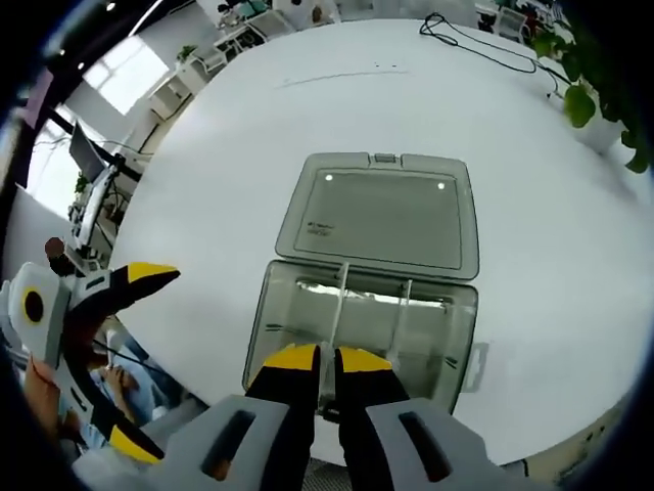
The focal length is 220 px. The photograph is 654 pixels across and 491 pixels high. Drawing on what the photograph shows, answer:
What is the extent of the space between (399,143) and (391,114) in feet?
0.204

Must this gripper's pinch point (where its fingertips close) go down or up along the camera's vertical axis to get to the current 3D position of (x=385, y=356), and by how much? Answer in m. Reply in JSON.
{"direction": "down", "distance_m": 0.027}

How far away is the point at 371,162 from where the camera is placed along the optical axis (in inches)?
7.63

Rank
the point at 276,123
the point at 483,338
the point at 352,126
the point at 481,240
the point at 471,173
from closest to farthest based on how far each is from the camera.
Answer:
the point at 483,338 < the point at 481,240 < the point at 471,173 < the point at 352,126 < the point at 276,123

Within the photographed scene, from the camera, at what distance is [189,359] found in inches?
8.28

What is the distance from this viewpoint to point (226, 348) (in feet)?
0.662

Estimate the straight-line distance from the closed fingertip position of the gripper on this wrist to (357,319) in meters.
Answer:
0.055

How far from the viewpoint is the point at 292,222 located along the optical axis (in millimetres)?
188

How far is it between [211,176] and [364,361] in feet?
1.138

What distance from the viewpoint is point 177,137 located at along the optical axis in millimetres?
445

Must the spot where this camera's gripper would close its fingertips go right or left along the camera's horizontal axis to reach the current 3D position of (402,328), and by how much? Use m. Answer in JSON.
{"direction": "right", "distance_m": 0.057}

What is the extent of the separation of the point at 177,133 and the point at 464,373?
777 mm

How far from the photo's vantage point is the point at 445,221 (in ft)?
0.520

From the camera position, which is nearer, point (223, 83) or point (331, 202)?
point (331, 202)

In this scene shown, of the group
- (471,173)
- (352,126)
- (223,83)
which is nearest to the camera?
(471,173)

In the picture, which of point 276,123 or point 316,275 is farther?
point 276,123

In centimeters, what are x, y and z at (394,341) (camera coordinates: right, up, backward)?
(5.5, -7.6, -16.2)

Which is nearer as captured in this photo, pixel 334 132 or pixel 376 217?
pixel 376 217

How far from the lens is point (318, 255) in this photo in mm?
173

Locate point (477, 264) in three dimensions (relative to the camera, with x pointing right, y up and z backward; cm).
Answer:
(10.8, -1.0, -12.8)

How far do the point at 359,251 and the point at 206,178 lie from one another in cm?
29.3

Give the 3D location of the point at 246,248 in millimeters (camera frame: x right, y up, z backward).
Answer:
(-93, 2, -234)

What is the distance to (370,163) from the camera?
194mm

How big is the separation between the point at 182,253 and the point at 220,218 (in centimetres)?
8.6

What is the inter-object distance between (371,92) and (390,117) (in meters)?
0.077

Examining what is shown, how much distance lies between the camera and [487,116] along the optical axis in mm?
201

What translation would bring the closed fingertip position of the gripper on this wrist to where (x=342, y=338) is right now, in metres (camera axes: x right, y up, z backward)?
(0.009, -0.014, -0.049)
